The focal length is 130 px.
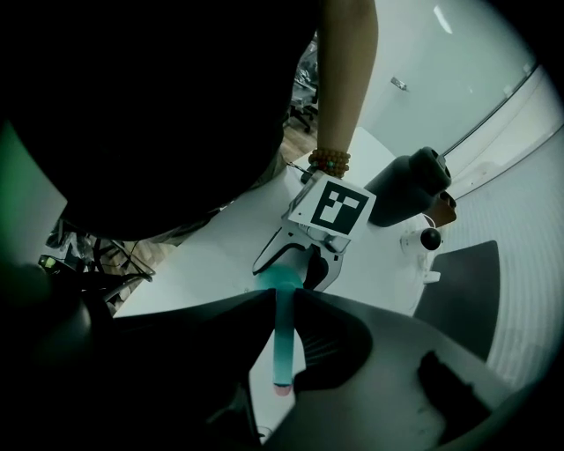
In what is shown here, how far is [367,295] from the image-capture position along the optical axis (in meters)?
0.27

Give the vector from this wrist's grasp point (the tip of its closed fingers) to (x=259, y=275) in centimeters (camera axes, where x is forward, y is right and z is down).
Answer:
(9.5, -3.2, 2.6)

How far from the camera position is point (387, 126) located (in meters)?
0.98

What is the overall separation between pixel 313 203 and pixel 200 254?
24.5 cm

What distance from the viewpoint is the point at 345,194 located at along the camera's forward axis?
0.13 metres

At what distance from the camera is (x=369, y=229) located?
0.32 m

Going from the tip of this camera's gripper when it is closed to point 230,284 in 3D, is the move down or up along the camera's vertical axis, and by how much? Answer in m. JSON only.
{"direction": "down", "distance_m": 0.062}

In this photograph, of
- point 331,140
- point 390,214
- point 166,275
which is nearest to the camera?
point 331,140

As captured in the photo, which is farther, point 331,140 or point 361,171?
point 361,171

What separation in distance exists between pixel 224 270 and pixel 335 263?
207 mm

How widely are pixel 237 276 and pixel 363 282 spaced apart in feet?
0.94

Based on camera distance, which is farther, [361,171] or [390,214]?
[361,171]

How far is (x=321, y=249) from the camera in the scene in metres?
0.19

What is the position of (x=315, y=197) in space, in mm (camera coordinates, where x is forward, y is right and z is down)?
(137, 34, -29)

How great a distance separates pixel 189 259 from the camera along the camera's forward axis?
0.784ft

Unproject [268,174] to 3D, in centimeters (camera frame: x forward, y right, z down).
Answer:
(26.7, -3.3, -10.6)

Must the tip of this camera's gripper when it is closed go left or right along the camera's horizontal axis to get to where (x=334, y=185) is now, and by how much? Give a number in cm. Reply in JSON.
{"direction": "right", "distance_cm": 5.9}

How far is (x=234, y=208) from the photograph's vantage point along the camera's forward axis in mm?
288

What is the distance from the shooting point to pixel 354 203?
134 millimetres

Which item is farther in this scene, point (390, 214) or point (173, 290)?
point (390, 214)

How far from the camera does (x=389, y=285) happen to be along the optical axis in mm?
279

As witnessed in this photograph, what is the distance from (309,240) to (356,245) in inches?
7.30

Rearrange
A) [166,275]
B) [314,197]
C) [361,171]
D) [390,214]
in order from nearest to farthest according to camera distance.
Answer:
[314,197], [166,275], [390,214], [361,171]

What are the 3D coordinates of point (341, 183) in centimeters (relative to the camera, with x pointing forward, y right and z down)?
(12.8, 5.9, -4.3)

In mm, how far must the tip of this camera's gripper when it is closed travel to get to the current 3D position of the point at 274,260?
91

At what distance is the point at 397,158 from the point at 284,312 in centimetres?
34.5

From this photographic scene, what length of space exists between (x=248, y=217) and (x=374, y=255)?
32.3cm
